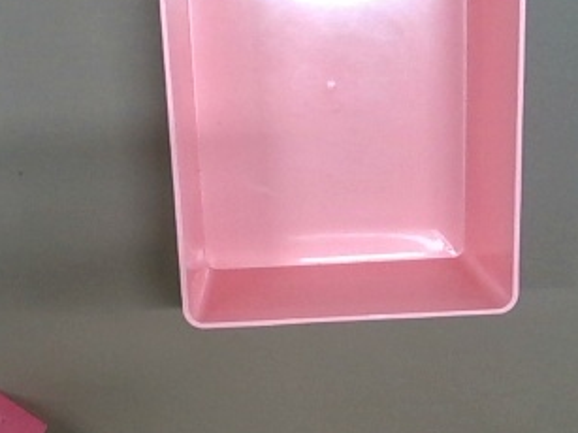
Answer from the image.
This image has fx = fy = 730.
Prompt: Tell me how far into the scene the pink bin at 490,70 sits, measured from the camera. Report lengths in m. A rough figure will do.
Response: 0.55 m.

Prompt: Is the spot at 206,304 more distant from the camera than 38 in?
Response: No.

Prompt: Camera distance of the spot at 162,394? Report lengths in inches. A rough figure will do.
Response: 26 in.

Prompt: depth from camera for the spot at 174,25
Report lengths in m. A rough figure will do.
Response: 0.51 m.

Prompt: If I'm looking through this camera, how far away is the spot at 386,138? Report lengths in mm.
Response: 600 mm.

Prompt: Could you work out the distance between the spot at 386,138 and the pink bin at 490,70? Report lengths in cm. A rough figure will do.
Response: 10 cm.

